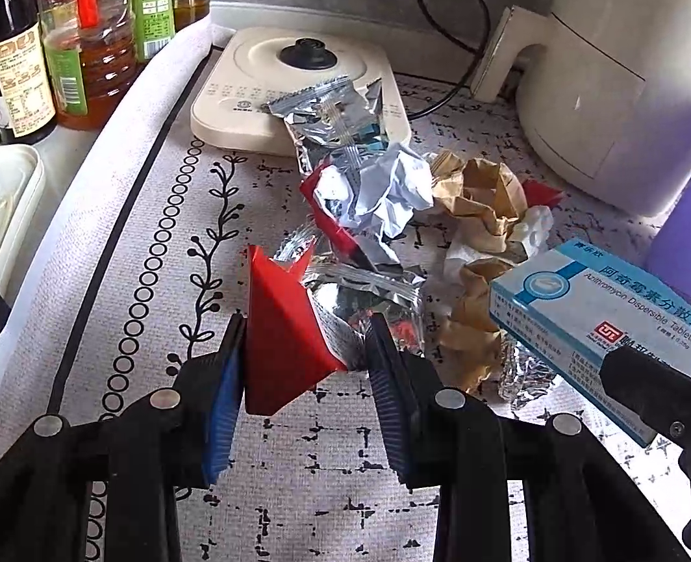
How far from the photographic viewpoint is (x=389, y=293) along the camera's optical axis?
7.63 inches

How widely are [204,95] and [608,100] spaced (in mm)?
340

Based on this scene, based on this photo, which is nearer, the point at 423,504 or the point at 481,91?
the point at 423,504

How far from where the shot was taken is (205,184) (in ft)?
0.84

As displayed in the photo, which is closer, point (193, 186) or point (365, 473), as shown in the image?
point (365, 473)

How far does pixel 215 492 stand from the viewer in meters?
0.15

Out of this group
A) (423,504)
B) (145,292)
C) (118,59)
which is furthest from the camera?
(118,59)

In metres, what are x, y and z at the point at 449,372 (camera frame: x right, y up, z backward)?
(0.057, -0.051, -0.210)

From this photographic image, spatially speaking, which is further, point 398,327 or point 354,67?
point 354,67

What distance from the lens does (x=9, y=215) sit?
0.599 feet

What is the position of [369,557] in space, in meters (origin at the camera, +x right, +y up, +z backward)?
(0.014, -0.124, -0.147)

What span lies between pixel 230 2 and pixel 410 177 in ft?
1.16

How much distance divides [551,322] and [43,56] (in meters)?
0.38

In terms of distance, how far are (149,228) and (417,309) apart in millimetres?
166

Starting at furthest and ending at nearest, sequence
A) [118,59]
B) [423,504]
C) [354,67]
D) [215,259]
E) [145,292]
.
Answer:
[354,67] > [118,59] > [215,259] > [145,292] > [423,504]

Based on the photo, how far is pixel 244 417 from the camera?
0.571 ft

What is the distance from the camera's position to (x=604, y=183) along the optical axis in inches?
12.37

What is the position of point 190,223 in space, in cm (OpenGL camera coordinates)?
(-9.6, 3.4, -23.4)

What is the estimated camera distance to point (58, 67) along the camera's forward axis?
0.712ft

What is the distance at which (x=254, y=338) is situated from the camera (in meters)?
0.10

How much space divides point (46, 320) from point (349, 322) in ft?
0.53

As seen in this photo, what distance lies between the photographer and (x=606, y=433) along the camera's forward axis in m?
0.20

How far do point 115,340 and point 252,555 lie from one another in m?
0.12
